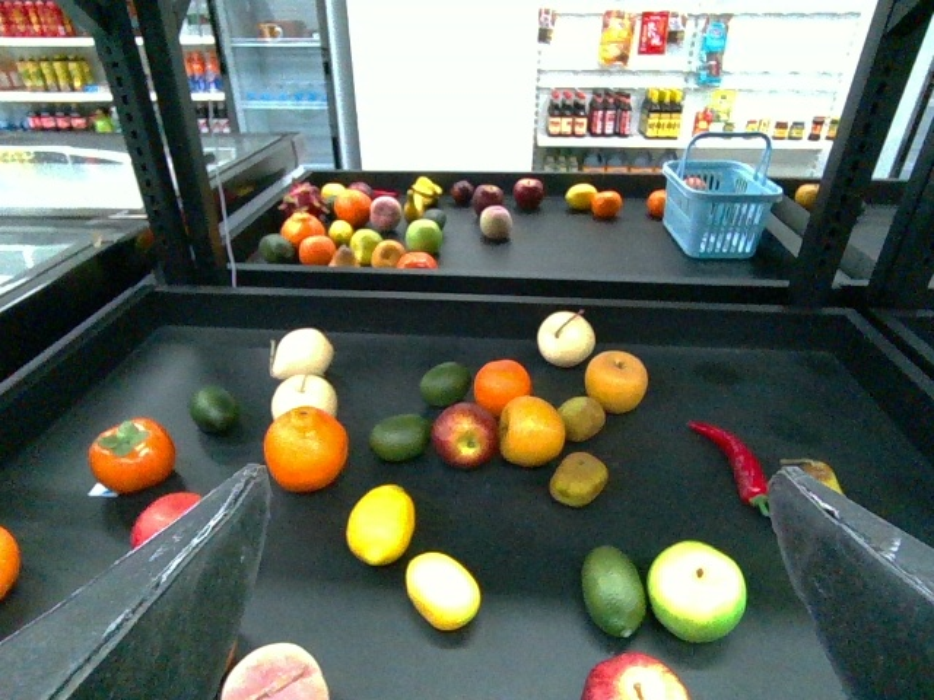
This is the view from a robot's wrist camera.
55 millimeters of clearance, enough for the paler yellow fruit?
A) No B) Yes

A

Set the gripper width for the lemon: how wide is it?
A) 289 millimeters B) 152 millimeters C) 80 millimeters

C

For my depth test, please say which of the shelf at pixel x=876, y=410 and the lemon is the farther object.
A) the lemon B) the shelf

B

